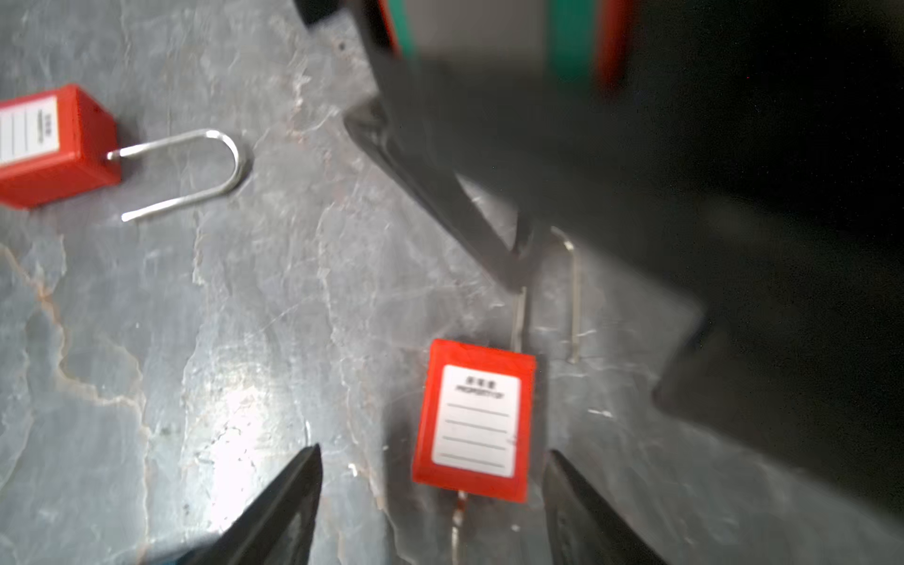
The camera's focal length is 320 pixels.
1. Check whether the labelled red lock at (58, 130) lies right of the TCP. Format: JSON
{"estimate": false}
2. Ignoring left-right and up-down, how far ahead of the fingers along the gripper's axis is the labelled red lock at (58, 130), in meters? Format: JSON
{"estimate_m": 0.091}
